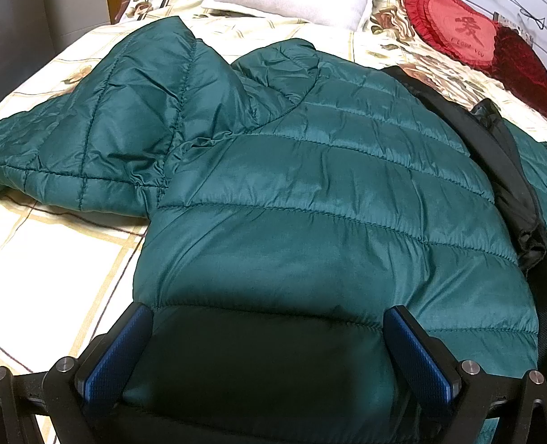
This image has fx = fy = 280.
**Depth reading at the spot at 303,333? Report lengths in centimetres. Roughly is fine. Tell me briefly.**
Estimated at 9 centimeters.

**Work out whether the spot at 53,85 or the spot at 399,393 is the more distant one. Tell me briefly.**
The spot at 53,85 lies farther out.

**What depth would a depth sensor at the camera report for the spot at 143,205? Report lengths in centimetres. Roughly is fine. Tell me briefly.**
13 centimeters.

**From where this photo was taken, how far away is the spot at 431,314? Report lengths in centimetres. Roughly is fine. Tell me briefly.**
The depth is 10 centimeters.

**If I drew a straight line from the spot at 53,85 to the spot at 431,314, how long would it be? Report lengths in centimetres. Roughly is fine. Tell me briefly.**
Close to 51 centimeters.

